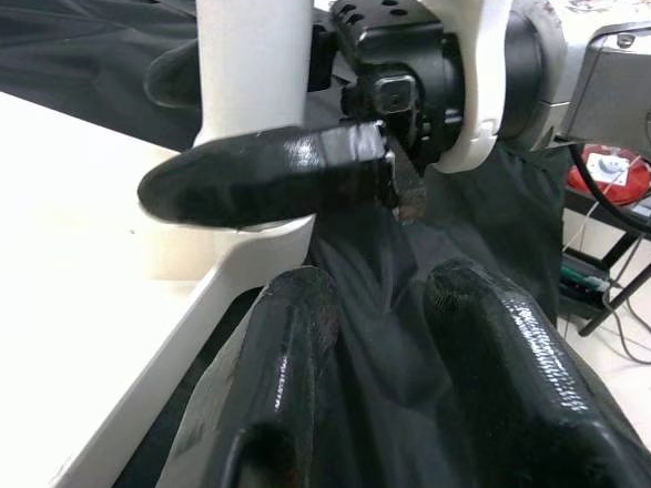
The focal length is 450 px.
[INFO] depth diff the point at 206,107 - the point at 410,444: -5.3 centimetres
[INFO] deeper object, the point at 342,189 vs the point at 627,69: the point at 627,69
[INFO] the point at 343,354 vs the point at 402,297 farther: the point at 402,297
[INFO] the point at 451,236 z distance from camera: 29.2 centimetres
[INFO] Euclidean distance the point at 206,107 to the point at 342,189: 5.4 centimetres
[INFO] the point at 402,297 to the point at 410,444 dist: 8.2 centimetres
